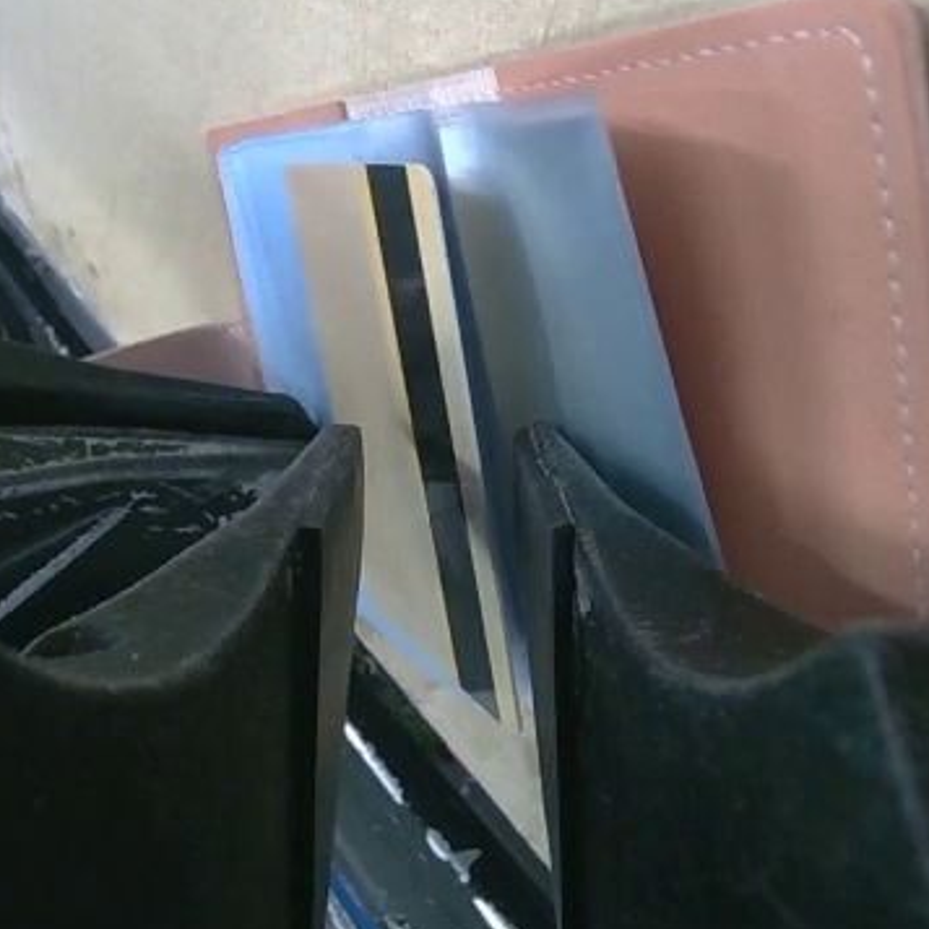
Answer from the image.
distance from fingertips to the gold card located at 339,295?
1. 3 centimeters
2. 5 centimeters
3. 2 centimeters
1
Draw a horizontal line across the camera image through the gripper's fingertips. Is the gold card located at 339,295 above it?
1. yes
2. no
1
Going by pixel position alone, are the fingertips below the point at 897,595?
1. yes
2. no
2
